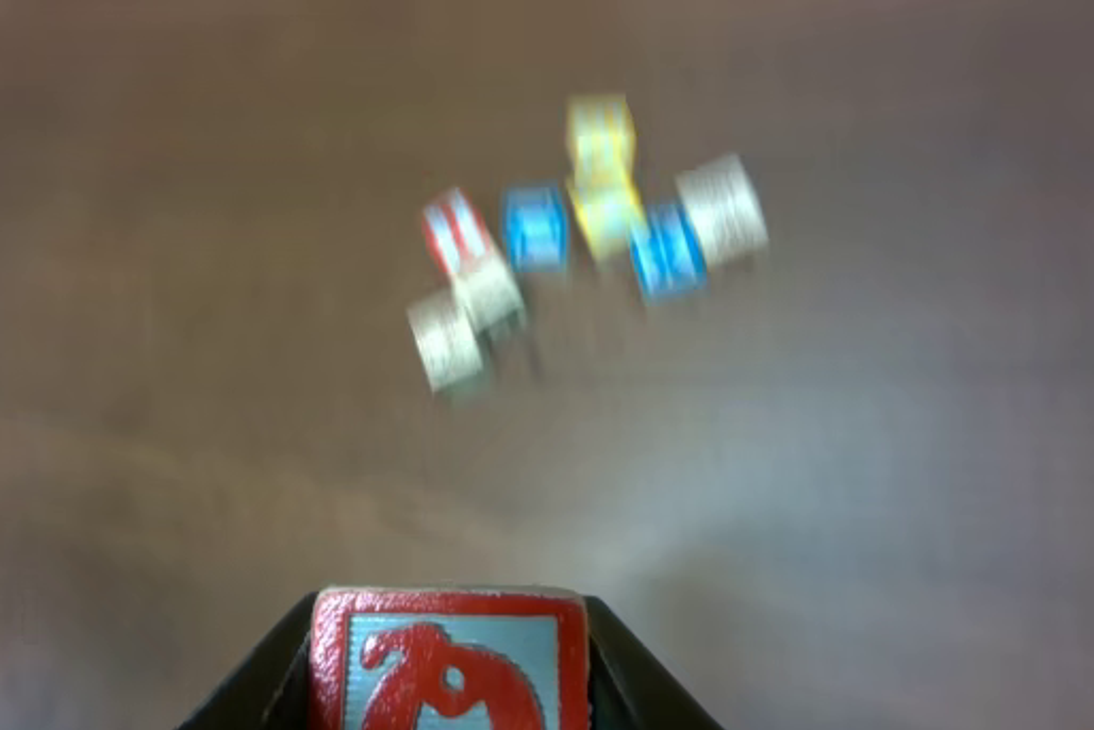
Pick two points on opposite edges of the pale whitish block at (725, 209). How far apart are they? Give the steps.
True span ≈ 3.1 cm
Endpoints: (692, 222), (756, 198)
Apparent span = √((756 − 692)² + (222 − 198)²) = 68 px
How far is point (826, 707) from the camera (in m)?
0.285
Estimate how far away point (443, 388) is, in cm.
38.6
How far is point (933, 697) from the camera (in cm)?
27.4
